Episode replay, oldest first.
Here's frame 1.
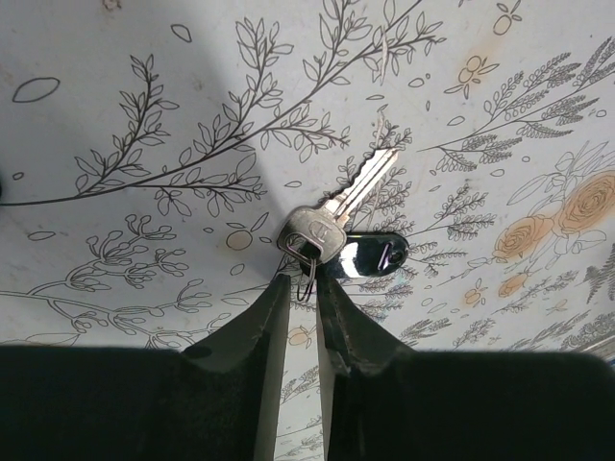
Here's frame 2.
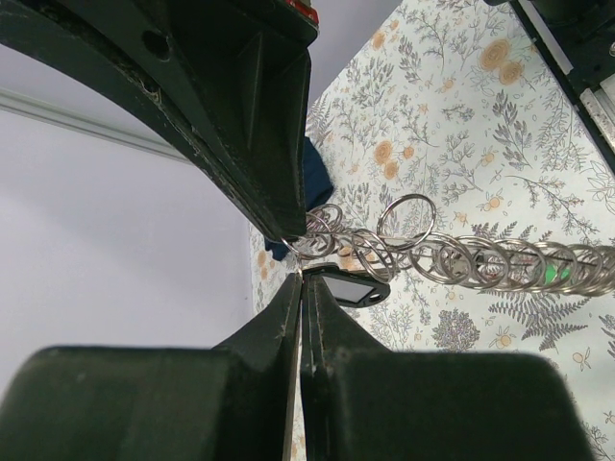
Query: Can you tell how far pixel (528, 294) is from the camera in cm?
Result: 38.5
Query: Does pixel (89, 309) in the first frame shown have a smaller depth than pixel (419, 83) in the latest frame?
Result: yes
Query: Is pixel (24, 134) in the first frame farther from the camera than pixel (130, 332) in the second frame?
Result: no
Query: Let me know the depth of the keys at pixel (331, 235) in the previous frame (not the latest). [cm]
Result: 13.8
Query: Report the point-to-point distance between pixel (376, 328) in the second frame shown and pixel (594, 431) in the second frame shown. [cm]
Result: 27.5
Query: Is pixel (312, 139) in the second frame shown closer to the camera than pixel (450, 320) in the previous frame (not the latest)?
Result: no
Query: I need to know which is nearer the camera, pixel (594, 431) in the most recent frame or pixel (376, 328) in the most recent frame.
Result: pixel (594, 431) in the most recent frame
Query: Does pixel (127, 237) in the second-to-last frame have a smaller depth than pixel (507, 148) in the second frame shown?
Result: yes
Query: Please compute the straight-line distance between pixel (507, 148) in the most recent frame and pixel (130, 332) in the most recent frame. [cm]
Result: 70.7
